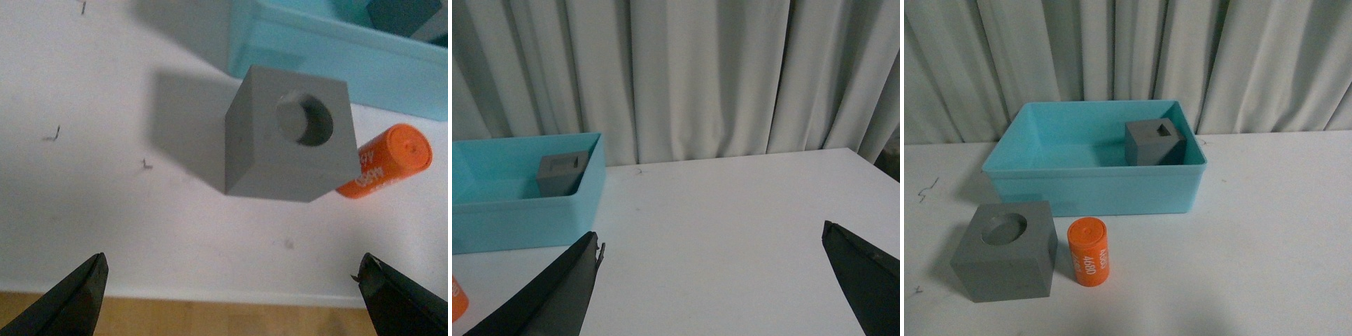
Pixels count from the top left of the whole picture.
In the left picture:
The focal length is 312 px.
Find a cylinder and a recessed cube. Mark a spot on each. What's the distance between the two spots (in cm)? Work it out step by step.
Cylinder: pixel (386, 160), depth: about 26.2 cm
Recessed cube: pixel (288, 136), depth: about 25.5 cm
Difference in the image plane: about 8.7 cm
Depth difference = 26.2 - 25.5 = 0.7 cm
Total distance = sqrt(difference in the image plane^2 + depth difference^2) = sqrt(8.7^2 + 0.7^2) = 8.7 cm
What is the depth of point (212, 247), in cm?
27.9
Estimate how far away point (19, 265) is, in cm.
24.5
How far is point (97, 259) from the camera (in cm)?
9.4
